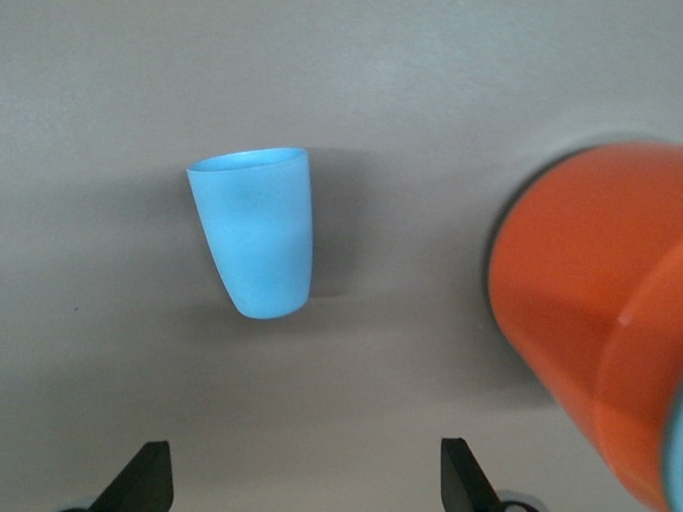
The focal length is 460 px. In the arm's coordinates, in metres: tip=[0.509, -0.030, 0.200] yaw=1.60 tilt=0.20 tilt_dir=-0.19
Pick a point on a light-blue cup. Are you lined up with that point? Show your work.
Light-blue cup: at (251, 196)
Where the gripper would land: (332, 277)
Offset right in the picture ≈ -0.043 m
Offset up in the picture ≈ 0.072 m
Picture right, in the arm's axes = (cos(yaw), sin(yaw)) = (cos(1.60), sin(1.60)) = (-0.029, 1.000)
Picture up, in the arm's axes = (-sin(yaw), cos(yaw)) = (-1.000, -0.029)
Move = offset right × picture right + offset up × picture up = -0.043 × (-0.029, 1.000) + 0.072 × (-1.000, -0.029) = (-0.071, -0.045) m
Target = tip + move = (0.509, -0.030) + (-0.071, -0.045) = (0.438, -0.075) m
Length of the move = √((-0.071)² + (-0.045)²) = 0.084 m
Lined up (within 0.02 m)? 0.084 ≥ 0.02, so no
